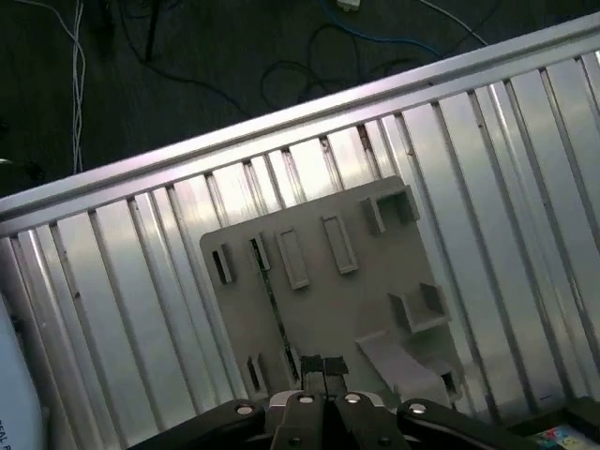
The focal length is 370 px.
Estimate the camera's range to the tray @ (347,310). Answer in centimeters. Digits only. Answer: 35.8
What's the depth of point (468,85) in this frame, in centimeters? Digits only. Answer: 37.2
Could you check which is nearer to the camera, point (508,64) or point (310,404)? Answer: point (310,404)
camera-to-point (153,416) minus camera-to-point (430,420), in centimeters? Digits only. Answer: 25.4
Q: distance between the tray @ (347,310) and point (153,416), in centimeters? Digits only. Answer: 21.7
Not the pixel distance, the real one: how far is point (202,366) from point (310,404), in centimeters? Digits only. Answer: 28.3
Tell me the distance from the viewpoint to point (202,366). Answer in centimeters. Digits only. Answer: 36.3
